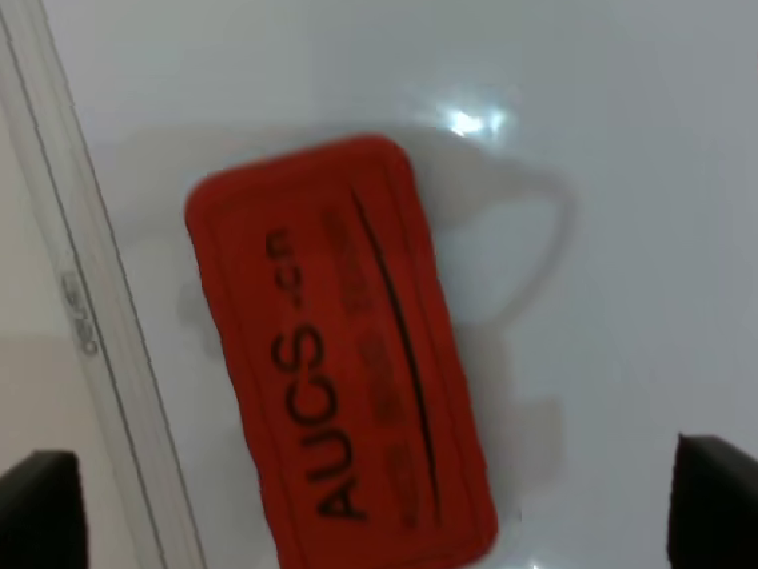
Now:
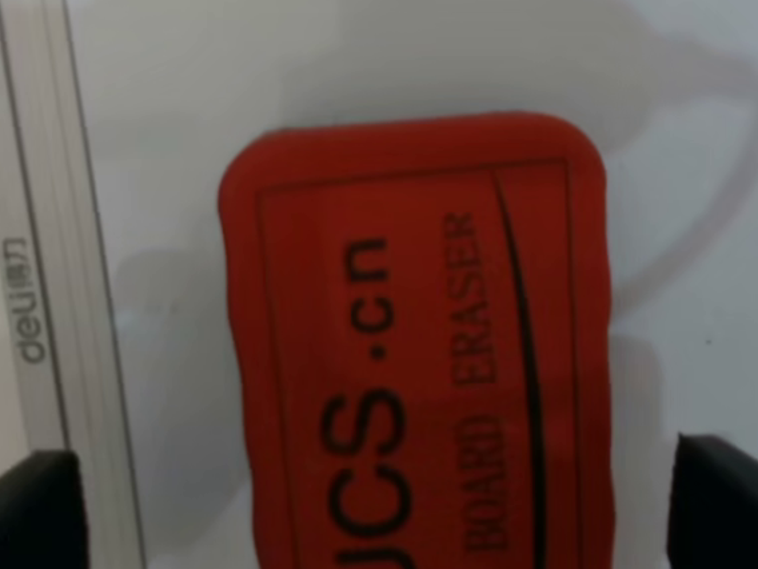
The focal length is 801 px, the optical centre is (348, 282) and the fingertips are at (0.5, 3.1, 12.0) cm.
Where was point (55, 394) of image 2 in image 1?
[108, 376]
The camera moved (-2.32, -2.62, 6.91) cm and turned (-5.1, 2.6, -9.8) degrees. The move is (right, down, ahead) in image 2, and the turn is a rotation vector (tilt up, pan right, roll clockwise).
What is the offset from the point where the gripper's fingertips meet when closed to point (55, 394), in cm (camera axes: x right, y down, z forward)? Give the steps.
Same point in image 1: (108, 376)
Lens distortion: small
Corrected for the turn = (108, 376) rotated by (5.1, -2.6, 9.8) degrees = (62, 260)
Disparity in y = 260 - 394 = -134 px
Pixels from centre = 260 - 282 = -22 px
Depth = (focal length * move down - pixels from centre * move ahead) / disparity = (801 * (-2.62) - (-22) * 6.91) / (-134) = (-2098.62 - (-152.02)) / (-134) = -1946.6 / (-134) = 14.5 cm
Right of the camera = (x - centre x) * depth / focal length = (55 - 348) * 14.5 / 801 = -5.3 cm
Down from the camera = (y - centre y) * depth / focal length = (394 - 282) * 14.5 / 801 = 2.0 cm
From the fingertips = (right, down, depth) - fingertips = (-5.3, 2.0, 14.5) - (0.5, 3.1, 12.0) = (-5.8, -1.1, 2.5) cm
Between the fingers? no
